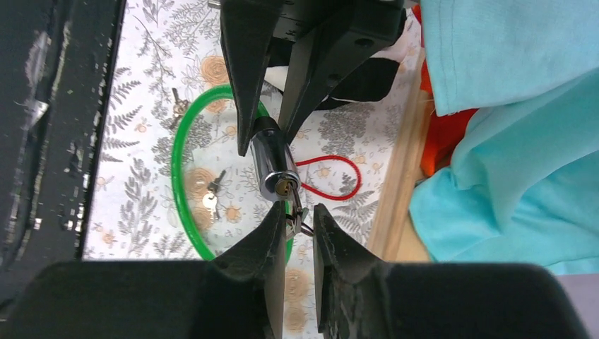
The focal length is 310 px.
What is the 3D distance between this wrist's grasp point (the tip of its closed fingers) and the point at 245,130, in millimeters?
63

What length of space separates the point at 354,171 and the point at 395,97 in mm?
138

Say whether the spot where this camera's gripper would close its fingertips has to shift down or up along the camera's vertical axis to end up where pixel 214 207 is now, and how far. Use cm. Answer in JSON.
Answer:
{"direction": "down", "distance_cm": 2.4}

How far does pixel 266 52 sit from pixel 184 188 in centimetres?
26.5

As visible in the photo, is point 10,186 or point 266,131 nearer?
point 266,131

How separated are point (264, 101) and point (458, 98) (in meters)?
0.257

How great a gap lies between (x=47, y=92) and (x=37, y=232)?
151mm

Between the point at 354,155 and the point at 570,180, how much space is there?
27.6cm

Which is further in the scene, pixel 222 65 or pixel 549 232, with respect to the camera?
pixel 549 232

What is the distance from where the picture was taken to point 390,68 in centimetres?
36.8

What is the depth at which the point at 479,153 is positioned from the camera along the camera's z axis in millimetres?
338

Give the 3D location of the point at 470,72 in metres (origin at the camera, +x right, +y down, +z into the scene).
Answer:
(0.100, -0.060, 0.181)

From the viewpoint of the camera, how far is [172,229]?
1.154ft

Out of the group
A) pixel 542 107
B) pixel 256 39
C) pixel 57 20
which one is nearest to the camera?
pixel 256 39

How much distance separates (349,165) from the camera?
1.408ft

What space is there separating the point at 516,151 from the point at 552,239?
0.234m

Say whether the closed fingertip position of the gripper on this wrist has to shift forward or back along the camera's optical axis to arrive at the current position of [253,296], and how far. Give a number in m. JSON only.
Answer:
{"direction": "back", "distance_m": 0.100}

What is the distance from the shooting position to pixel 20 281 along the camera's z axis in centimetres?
30.2

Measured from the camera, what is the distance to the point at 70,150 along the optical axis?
0.329 metres

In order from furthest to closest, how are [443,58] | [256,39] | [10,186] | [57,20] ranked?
[57,20] > [10,186] > [443,58] > [256,39]

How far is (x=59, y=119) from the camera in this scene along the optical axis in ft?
1.080

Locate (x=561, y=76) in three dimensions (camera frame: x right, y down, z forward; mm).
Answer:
(150, -56, 175)

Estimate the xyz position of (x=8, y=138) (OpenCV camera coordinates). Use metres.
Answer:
(-0.302, -0.036, 0.311)

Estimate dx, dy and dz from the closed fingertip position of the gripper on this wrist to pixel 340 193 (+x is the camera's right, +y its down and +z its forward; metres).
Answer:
(0.054, 0.010, 0.272)

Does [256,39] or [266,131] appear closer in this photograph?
[256,39]

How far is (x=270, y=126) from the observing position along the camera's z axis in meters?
0.181

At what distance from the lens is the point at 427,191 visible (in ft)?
1.391
